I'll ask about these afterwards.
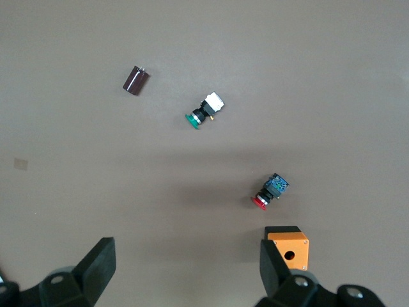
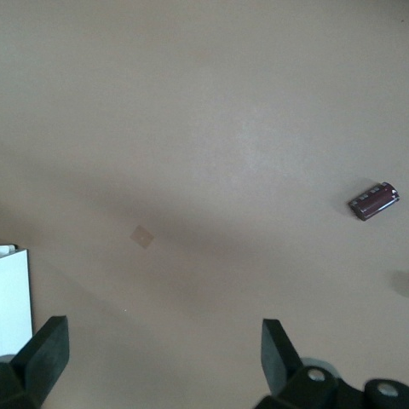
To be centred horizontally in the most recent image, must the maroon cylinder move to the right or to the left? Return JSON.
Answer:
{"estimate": "left"}
